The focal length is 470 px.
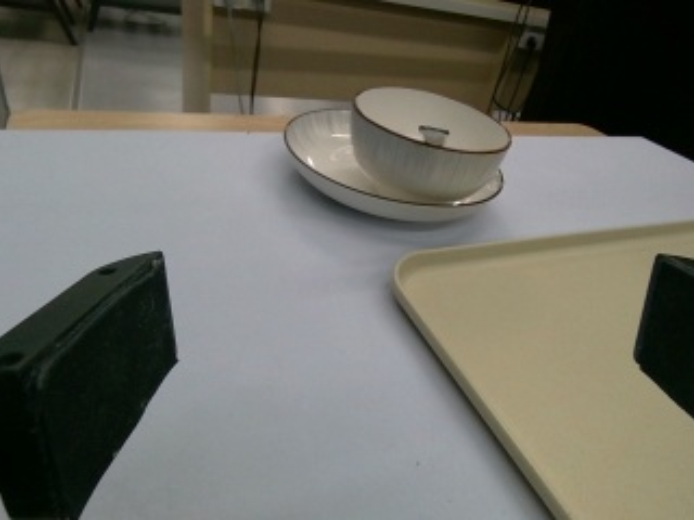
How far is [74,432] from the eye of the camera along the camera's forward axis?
0.06m

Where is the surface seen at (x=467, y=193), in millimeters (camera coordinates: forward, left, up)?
(326, -84, 46)

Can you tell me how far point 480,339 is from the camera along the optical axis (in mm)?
255

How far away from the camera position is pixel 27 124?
1.389 feet

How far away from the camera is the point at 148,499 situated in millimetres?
166

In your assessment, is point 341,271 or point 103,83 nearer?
point 341,271

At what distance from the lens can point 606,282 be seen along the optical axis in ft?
1.06

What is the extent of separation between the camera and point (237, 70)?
1.50 metres

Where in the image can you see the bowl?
(428, 141)

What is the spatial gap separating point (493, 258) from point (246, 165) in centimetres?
20.9

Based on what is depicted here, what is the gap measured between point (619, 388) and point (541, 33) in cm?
181.3

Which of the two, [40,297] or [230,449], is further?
[40,297]

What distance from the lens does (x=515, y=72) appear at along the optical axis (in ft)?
5.82

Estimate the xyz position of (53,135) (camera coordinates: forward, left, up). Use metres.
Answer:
(0.373, 0.233, 0.099)

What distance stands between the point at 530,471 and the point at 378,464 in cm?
6.1

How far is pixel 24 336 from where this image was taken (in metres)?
0.06

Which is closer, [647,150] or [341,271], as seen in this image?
[341,271]

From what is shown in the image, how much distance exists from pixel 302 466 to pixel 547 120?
64.04 inches
